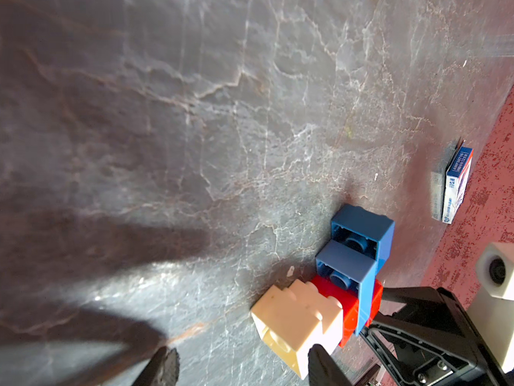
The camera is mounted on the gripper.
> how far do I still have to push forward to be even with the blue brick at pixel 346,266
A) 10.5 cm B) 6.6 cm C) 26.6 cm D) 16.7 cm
B
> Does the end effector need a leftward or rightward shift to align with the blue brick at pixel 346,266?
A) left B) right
B
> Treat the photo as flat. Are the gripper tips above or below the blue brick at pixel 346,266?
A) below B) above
A
